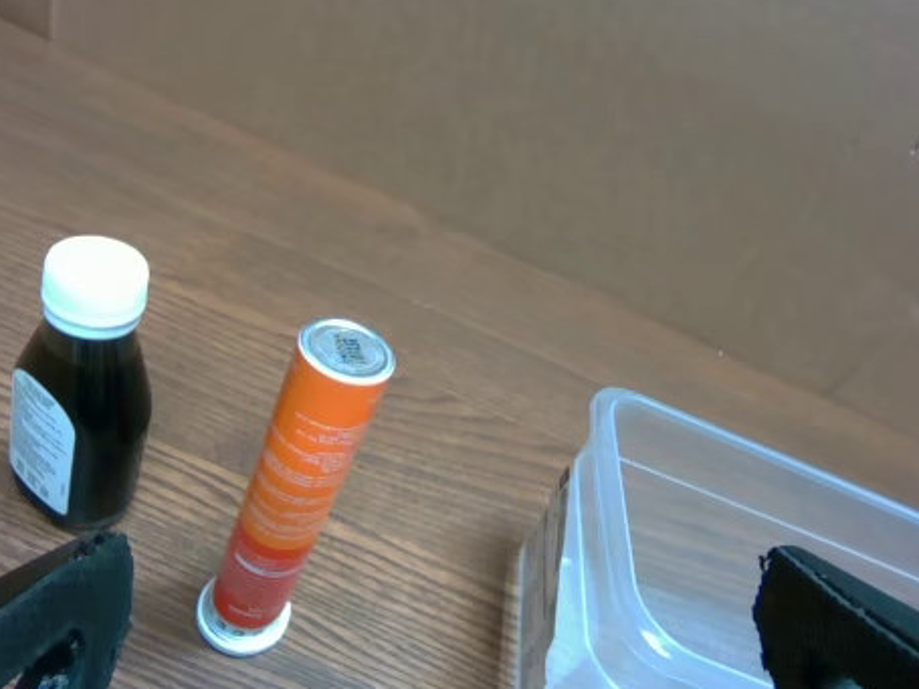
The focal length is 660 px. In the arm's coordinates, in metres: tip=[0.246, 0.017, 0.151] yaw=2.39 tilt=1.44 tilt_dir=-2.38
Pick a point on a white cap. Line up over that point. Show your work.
White cap: at (97, 267)
Where the gripper would land: below the image
Offset right in the image ≈ -0.094 m
Offset up in the image ≈ 0.122 m
Image right, in the arm's axes = (cos(yaw), sin(yaw)) = (cos(2.39), sin(2.39)) = (-0.731, 0.683)
Image up, in the arm's axes = (-sin(yaw), cos(yaw)) = (-0.683, -0.731)
Move = offset right · image right + offset up · image up = -0.094 · (-0.731, 0.683) + 0.122 · (-0.683, -0.731) = (-0.015, -0.153) m
Target = tip + move = (0.246, 0.017) + (-0.015, -0.153) = (0.231, -0.136) m
Length of the move = √((-0.015)² + (-0.153)²) = 0.154 m
Lined up to begin with (within 0.02 m)? 0.154 ≥ 0.02, so no
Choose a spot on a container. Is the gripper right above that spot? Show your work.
Container: at (679, 500)
Where the gripper would land: below the image
Offset right in the image ≈ 0.156 m
Offset up in the image ≈ 0.144 m
Image right, in the arm's axes = (cos(yaw), sin(yaw)) = (cos(2.39), sin(2.39)) = (-0.731, 0.683)
Image up, in the arm's axes = (-sin(yaw), cos(yaw)) = (-0.683, -0.731)
Move = offset right · image right + offset up · image up = 0.156 · (-0.731, 0.683) + 0.144 · (-0.683, -0.731) = (-0.212, 0.001) m
Target = tip + move = (0.246, 0.017) + (-0.212, 0.001) = (0.034, 0.018) m
Length of the move = √((-0.212)² + 0.001²) = 0.212 m
Lined up (within 0.02 m)? 0.212 ≥ 0.02, so no
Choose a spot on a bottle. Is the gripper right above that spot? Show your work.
Bottle: at (83, 405)
Where the gripper would land: below the image
Offset right in the image ≈ -0.086 m
Offset up in the image ≈ 0.106 m
Image right, in the arm's axes = (cos(yaw), sin(yaw)) = (cos(2.39), sin(2.39)) = (-0.731, 0.683)
Image up, in the arm's axes = (-sin(yaw), cos(yaw)) = (-0.683, -0.731)
Move = offset right · image right + offset up · image up = -0.086 · (-0.731, 0.683) + 0.106 · (-0.683, -0.731) = (-0.010, -0.136) m
Target = tip + move = (0.246, 0.017) + (-0.010, -0.136) = (0.236, -0.119) m
Length of the move = √((-0.010)² + (-0.136)²) = 0.136 m
Lined up (within 0.02 m)? 0.136 ≥ 0.02, so no
